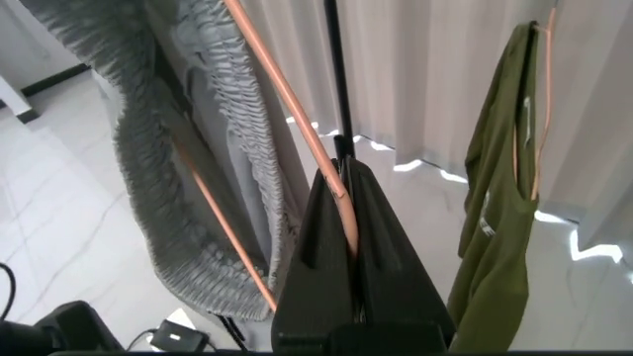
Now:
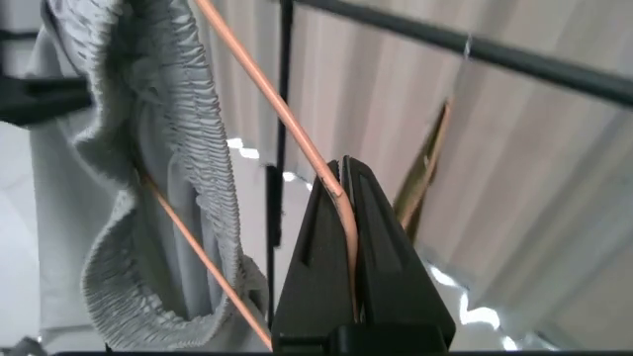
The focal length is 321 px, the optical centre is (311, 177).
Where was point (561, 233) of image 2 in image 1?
out of view
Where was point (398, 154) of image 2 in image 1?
[470, 91]
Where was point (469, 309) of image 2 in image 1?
[580, 248]
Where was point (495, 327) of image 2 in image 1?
[616, 261]
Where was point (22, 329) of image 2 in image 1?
[158, 312]
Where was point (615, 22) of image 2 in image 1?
out of view
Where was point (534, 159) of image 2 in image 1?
out of view
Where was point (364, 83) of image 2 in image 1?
[418, 20]
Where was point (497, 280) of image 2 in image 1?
[614, 211]
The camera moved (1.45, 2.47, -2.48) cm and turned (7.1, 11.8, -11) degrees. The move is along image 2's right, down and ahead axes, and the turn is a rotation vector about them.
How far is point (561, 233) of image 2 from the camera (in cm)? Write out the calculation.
In image 1: out of view, so can't triangulate
Depth by eye: about 102.1 cm
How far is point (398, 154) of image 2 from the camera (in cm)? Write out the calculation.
In image 1: (470, 91)
Lens distortion: small
Corrected for the turn = (470, 91) rotated by (-7.1, -11.8, 11) degrees = (401, 160)
Shift in y = 160 - 154 = 6 px, too small to triangulate
Depth by eye: about 137.0 cm
